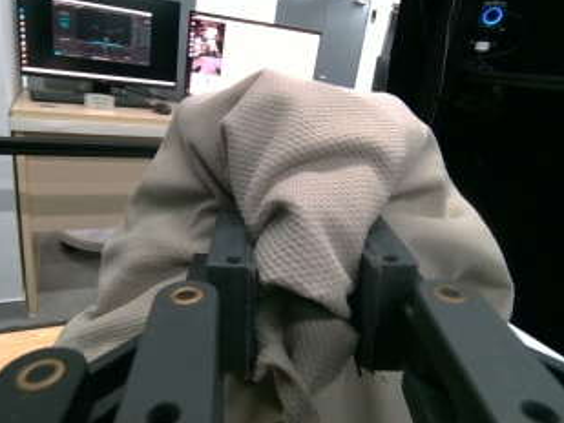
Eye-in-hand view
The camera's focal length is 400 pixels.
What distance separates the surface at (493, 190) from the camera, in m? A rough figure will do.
1.62 m
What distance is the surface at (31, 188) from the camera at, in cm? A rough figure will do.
122 cm
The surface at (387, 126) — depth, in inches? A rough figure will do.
4 in
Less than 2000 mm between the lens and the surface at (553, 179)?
yes
